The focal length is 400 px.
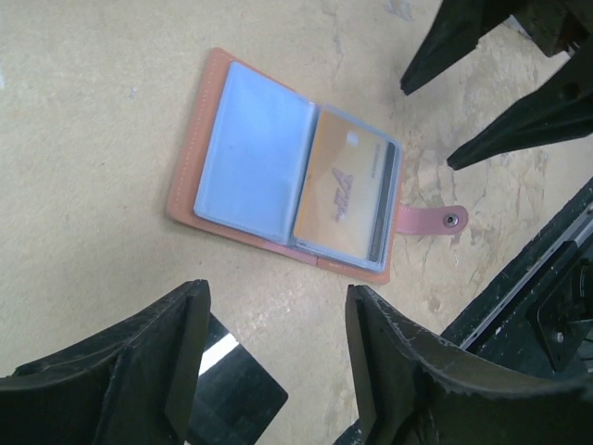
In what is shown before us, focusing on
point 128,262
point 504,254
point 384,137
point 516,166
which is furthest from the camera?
point 516,166

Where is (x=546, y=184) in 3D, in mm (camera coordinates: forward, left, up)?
(420, -266, 40)

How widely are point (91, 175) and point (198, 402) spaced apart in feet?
0.418

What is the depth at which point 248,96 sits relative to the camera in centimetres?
23.1

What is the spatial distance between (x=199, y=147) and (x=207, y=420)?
0.145 metres

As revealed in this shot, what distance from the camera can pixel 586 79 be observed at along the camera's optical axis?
174mm

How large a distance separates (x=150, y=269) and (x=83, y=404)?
148mm

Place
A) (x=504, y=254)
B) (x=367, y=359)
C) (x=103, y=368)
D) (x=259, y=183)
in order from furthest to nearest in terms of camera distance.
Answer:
(x=504, y=254) → (x=259, y=183) → (x=367, y=359) → (x=103, y=368)

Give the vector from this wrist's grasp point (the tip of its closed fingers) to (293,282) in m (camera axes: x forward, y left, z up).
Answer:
(0.097, -0.005, -0.011)

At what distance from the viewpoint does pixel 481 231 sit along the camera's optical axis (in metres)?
0.351

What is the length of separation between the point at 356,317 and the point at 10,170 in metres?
0.163

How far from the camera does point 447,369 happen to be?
7.1cm

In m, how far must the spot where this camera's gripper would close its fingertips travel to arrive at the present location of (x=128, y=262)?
0.090

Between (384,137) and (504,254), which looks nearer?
(384,137)

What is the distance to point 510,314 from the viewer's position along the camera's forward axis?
1.171ft

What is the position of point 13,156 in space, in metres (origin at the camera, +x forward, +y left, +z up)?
(0.177, 0.126, 0.030)

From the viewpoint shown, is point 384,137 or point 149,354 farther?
point 384,137

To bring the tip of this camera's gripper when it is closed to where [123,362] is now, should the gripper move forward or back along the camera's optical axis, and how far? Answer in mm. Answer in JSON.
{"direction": "back", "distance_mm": 72}

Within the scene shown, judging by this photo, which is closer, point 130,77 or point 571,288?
point 130,77

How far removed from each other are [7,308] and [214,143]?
122 millimetres

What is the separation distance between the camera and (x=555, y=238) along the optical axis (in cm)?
42.2

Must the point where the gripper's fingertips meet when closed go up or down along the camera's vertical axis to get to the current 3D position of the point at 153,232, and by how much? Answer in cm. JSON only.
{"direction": "up", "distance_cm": 2.1}

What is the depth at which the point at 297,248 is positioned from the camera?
0.782 ft

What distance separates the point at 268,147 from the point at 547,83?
0.478ft

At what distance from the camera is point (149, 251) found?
203 mm

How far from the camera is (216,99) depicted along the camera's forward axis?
0.224 meters

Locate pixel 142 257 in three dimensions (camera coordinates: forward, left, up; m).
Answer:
(0.201, 0.078, -0.018)
